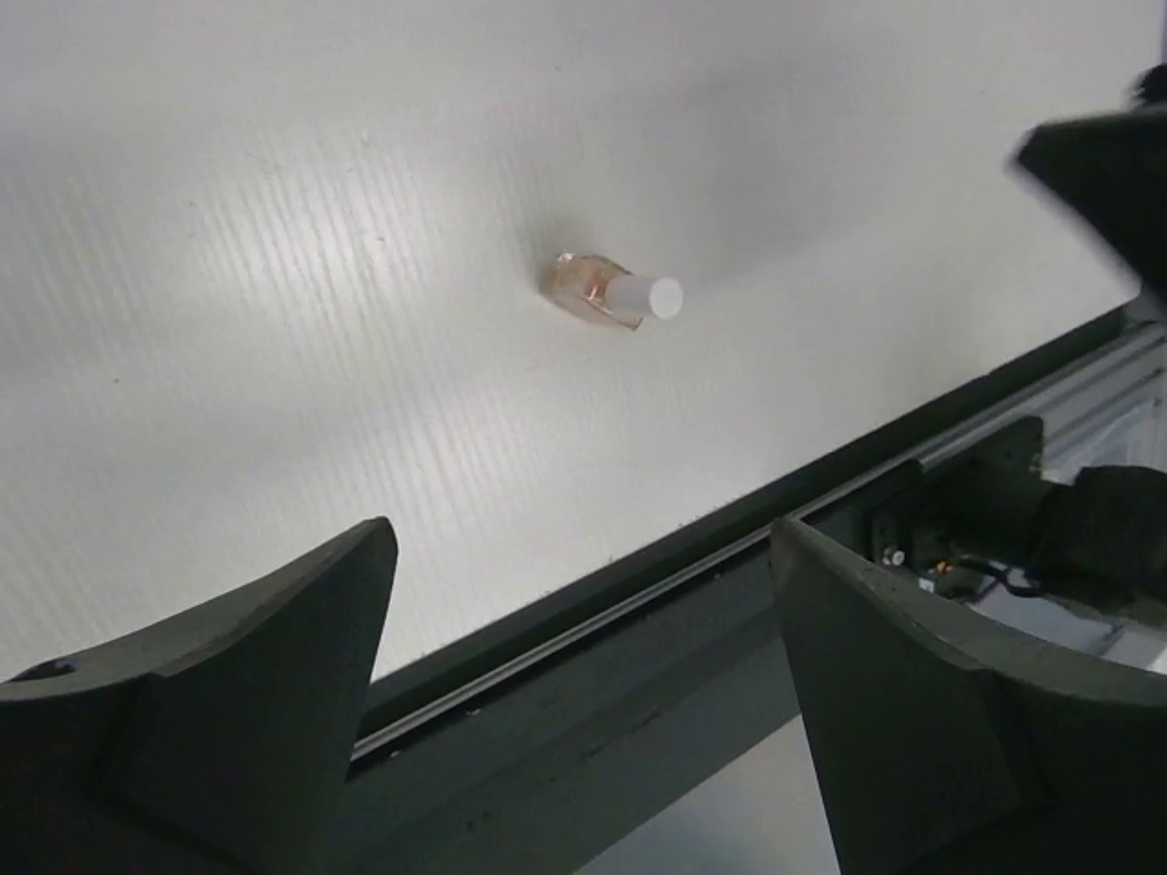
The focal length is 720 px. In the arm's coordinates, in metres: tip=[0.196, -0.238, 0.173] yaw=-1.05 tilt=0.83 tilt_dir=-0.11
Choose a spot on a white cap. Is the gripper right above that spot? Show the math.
White cap: pixel (633, 296)
Where the gripper would land: (363, 410)
Error right in the picture ≈ 0.086 m
Error up in the picture ≈ 0.044 m
Picture right, in the arm's axes = (cos(yaw), sin(yaw)) = (cos(-1.05), sin(-1.05)) = (0.498, -0.867)
Picture up, in the arm's axes = (-sin(yaw), cos(yaw)) = (0.867, 0.498)
Move = error right × picture right + error up × picture up = 0.086 × (0.498, -0.867) + 0.044 × (0.867, 0.498) = (0.081, -0.053) m
New position = tip + move = (0.196, -0.238) + (0.081, -0.053) = (0.277, -0.291) m
Distance to move = √(0.081² + (-0.053)²) = 0.097 m
Lined up (within 0.02 m)? 0.097 ≥ 0.02, so no
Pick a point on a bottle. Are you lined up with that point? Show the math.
Bottle: pixel (589, 287)
Where the gripper would land: (363, 410)
Error right in the picture ≈ 0.082 m
Error up in the picture ≈ 0.047 m
Picture right, in the arm's axes = (cos(yaw), sin(yaw)) = (cos(-1.05), sin(-1.05)) = (0.498, -0.867)
Picture up, in the arm's axes = (-sin(yaw), cos(yaw)) = (0.867, 0.498)
Move = error right × picture right + error up × picture up = 0.082 × (0.498, -0.867) + 0.047 × (0.867, 0.498) = (0.082, -0.048) m
New position = tip + move = (0.196, -0.238) + (0.082, -0.048) = (0.278, -0.286) m
Distance to move = √(0.082² + (-0.048)²) = 0.095 m
Lined up (within 0.02 m)? 0.095 ≥ 0.02, so no
